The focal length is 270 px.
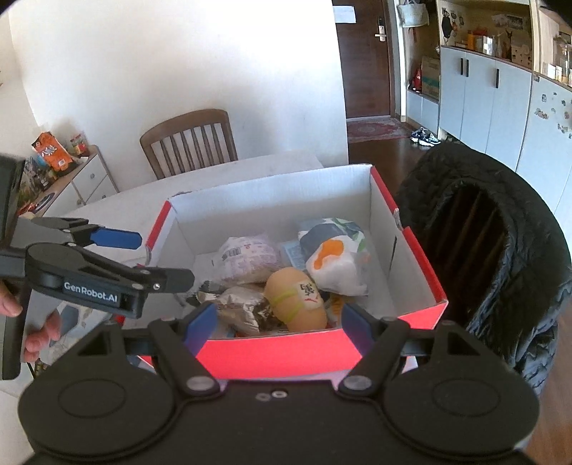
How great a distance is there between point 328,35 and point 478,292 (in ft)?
3.799

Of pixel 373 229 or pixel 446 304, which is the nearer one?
pixel 446 304

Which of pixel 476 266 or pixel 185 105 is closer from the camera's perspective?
pixel 476 266

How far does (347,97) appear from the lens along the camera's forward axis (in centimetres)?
254.2

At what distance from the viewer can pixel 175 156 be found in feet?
3.941

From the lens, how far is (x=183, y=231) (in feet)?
1.227

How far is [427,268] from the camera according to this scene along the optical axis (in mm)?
192

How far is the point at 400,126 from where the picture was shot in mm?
2485

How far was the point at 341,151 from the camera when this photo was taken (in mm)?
1331

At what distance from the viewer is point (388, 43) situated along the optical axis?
210.5 centimetres

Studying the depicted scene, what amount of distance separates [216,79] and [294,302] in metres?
1.149

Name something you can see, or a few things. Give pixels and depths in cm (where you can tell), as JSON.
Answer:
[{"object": "black jacket", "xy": [532, 250]}, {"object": "tan squishy toy", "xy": [296, 300], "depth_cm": 23.5}, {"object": "crumpled silver wrapper", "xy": [236, 304], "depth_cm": 26.7}, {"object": "wooden chair", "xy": [189, 142], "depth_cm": 118.9}, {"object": "barcode", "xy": [231, 253], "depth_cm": 32.1}]

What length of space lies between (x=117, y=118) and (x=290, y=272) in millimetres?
1302

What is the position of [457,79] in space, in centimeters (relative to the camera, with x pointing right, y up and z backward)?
(141.7, 132.4, -147.0)

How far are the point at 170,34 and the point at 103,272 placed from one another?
1220 mm

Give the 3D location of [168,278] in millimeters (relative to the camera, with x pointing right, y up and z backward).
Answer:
(-81, -24, -180)

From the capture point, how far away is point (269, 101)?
1.112 meters

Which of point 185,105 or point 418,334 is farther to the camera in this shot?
point 185,105
